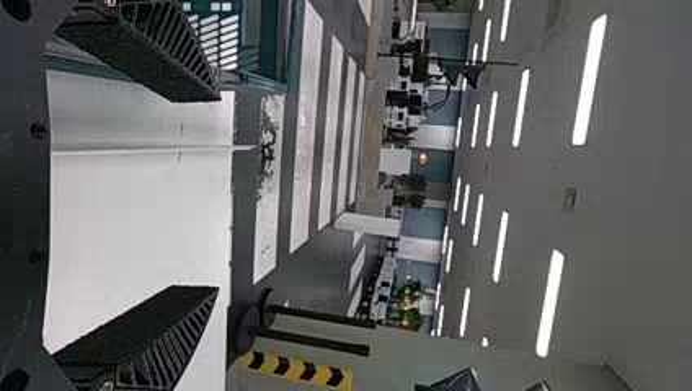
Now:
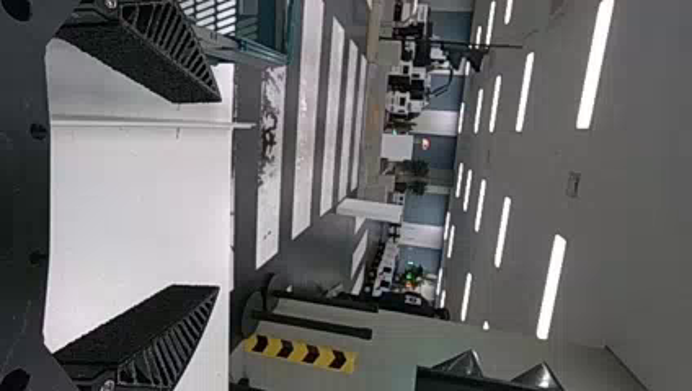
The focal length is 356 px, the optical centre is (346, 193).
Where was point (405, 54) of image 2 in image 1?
[403, 70]
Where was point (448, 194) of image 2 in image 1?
[446, 208]
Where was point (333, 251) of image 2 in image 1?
[331, 265]
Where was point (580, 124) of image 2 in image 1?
[575, 140]
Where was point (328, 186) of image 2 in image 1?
[327, 200]
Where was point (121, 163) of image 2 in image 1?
[124, 188]
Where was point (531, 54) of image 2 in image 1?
[526, 71]
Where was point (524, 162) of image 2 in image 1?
[521, 176]
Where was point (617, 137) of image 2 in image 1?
[612, 154]
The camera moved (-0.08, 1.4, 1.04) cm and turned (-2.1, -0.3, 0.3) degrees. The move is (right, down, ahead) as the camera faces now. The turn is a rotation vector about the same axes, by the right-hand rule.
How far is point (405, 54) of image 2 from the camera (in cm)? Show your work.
Match in image 1: (403, 70)
Lens distortion: small
Without the rotation = (403, 70) rotated by (2.1, 0.3, -0.3) degrees = (405, 55)
Parallax in y = 55 - 54 = 1 px, too small to triangulate
Depth by eye ≈ 869.8 cm
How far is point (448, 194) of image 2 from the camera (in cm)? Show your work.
Match in image 1: (446, 208)
Lens distortion: small
Without the rotation = (446, 208) rotated by (2.1, 0.3, -0.3) degrees = (448, 194)
Parallax in x = 448 - 448 = 0 px, too small to triangulate
Depth by eye ≈ 1385.5 cm
